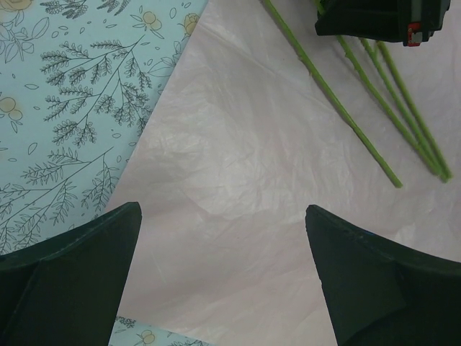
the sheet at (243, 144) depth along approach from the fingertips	117 mm
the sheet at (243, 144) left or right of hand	right
